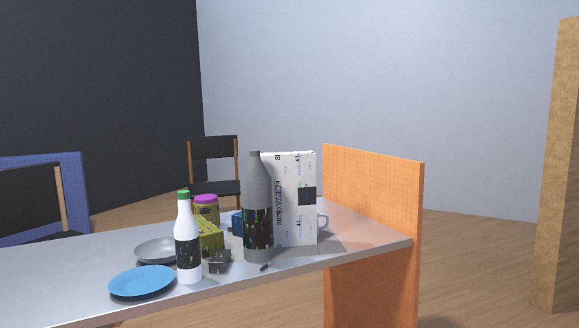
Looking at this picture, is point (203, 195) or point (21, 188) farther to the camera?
point (21, 188)

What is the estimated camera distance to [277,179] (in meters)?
1.069

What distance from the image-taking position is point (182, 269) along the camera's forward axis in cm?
89.8

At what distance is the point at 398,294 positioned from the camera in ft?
4.151

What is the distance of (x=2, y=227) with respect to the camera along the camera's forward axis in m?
1.752

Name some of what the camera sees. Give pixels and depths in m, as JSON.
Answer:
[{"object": "bowl", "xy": [156, 251], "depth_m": 1.089}, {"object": "plate", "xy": [141, 280], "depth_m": 0.921}, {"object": "jar", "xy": [207, 208], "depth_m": 1.247}, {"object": "box", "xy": [220, 261], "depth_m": 0.958}]

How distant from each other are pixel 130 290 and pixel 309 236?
514 mm

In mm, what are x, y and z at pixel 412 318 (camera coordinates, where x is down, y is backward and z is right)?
(518, -1215, 411)

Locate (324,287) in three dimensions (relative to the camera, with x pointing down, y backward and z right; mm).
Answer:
(594, -1748, 169)

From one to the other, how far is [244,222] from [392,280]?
2.031 ft

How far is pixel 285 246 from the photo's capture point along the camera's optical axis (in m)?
1.111

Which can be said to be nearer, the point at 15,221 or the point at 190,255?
the point at 190,255

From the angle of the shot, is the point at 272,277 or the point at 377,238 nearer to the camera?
the point at 272,277

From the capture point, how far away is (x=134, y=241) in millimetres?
1185

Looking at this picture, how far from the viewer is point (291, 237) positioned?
1.108 meters

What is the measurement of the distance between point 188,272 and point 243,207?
0.218m

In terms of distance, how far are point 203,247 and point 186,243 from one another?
159 millimetres

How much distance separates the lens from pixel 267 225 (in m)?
1.001
